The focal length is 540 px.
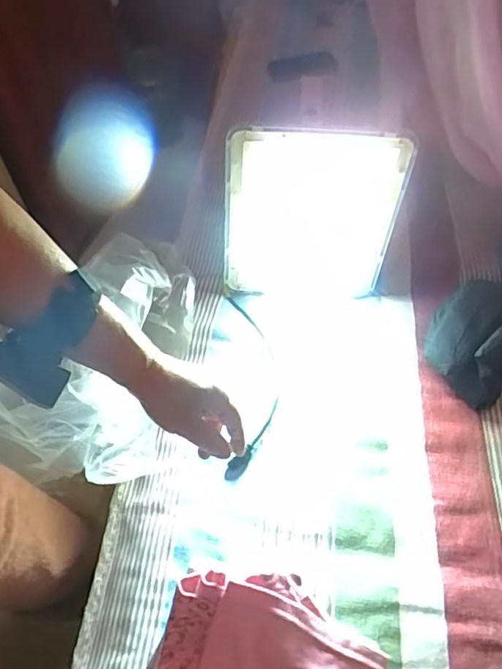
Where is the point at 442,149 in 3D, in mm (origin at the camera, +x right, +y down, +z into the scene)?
(280, -272, 798)

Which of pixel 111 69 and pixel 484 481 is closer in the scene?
pixel 484 481

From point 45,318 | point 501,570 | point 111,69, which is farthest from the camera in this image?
point 111,69

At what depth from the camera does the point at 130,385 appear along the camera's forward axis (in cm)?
44.7

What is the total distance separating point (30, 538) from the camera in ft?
1.955

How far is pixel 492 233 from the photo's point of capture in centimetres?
83.2

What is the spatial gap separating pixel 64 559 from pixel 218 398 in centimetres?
35.8

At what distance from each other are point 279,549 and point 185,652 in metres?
0.165

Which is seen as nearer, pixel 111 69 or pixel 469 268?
pixel 469 268

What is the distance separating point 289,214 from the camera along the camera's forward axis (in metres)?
0.746

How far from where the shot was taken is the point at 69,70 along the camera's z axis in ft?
4.175

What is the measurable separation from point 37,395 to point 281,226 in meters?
0.462

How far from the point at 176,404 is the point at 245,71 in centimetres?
125.3

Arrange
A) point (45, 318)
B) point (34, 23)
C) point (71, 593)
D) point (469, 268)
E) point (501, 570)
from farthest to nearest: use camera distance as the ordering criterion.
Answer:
point (34, 23), point (469, 268), point (71, 593), point (501, 570), point (45, 318)

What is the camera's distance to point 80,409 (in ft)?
1.673

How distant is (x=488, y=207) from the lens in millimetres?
814

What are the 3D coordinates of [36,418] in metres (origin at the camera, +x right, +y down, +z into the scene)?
(-0.210, 0.081, 0.521)

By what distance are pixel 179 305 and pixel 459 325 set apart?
0.380 meters

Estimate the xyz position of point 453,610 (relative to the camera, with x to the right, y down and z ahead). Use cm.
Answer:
(20.9, 28.4, 57.2)

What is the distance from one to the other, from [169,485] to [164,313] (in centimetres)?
23.9

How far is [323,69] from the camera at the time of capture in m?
1.325

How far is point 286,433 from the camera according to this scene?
687 mm

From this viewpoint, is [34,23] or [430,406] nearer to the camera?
[430,406]
